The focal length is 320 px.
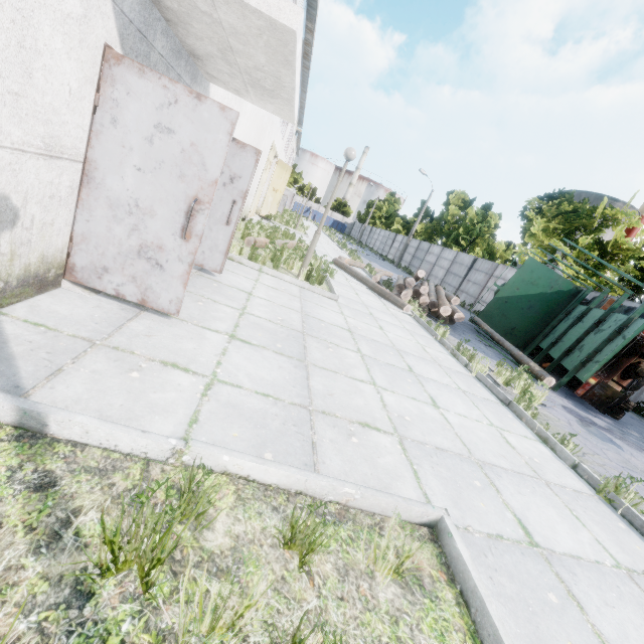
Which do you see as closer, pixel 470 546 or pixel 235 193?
pixel 470 546

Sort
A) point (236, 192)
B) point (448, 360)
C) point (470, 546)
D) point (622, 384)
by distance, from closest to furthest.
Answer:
point (470, 546)
point (236, 192)
point (448, 360)
point (622, 384)

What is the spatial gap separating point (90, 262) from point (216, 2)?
103 inches

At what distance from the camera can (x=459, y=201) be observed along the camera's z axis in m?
37.4

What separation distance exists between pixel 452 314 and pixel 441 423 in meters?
8.44

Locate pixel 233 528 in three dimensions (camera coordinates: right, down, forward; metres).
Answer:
(-0.49, 1.16, 1.81)

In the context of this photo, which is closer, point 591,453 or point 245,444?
point 245,444

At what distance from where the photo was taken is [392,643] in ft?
5.27

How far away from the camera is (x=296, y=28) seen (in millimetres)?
2488

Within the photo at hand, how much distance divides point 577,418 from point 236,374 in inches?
313

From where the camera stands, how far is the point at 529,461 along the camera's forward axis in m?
4.19

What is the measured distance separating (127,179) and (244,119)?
6.66 metres

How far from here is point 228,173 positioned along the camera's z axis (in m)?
5.23

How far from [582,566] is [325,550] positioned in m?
2.47

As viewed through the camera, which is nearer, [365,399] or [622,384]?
[365,399]

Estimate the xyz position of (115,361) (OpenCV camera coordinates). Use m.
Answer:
(-1.71, 0.33, 2.67)

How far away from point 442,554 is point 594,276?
81.3 feet

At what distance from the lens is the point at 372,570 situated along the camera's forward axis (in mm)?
1921

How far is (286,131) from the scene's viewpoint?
67.2 feet

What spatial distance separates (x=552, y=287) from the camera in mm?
13062

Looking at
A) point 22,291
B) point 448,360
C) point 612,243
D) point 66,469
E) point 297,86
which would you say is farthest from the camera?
point 612,243

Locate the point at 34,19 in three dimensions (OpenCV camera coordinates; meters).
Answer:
(-1.85, -1.95, 2.08)

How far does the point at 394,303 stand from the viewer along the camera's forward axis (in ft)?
35.8
